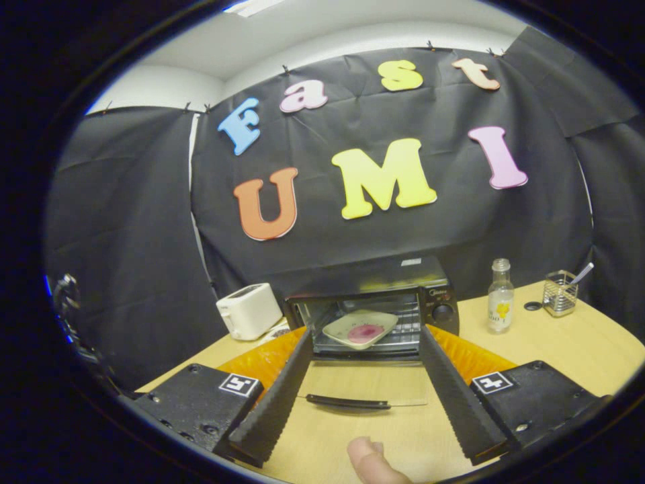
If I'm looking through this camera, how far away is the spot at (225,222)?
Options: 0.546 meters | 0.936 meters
0.936 meters
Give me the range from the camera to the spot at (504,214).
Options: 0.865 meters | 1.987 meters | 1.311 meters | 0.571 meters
0.571 meters
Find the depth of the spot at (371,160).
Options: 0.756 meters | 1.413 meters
0.756 meters
